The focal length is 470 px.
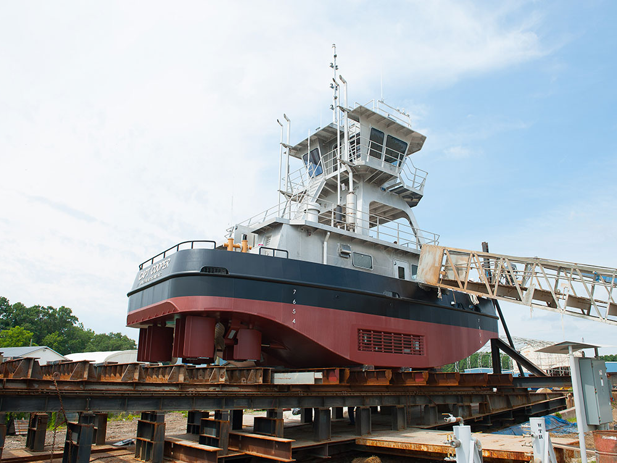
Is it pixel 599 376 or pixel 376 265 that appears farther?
pixel 376 265

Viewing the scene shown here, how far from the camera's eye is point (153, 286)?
13.4 meters

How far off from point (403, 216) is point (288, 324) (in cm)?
954

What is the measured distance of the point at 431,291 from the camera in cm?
1678

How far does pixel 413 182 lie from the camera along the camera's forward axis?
2010cm

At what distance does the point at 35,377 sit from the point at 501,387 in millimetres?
13594

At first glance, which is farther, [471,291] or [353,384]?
[471,291]

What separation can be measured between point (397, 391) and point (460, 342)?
676 centimetres

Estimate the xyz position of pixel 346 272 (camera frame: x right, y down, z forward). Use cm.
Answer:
(115, 125, 1410)

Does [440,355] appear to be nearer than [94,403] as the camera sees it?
No

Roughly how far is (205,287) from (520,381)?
38.6 ft

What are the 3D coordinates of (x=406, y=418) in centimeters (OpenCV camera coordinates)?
(254, 481, 1195)

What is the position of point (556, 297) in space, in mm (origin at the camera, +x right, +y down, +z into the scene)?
(6761, 1790, 12575)

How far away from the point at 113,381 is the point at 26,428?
11.4 metres

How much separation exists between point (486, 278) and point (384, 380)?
4765 millimetres

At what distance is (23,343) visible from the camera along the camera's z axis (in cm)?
5233

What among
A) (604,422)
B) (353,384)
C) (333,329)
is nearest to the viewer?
(604,422)

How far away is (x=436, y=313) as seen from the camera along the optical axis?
16.6 m

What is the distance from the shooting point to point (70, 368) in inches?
359

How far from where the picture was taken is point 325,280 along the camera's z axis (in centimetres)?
1349

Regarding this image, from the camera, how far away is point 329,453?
1015 centimetres

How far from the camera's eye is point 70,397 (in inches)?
295

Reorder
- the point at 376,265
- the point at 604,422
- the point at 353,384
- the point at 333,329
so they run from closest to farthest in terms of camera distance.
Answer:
the point at 604,422, the point at 353,384, the point at 333,329, the point at 376,265
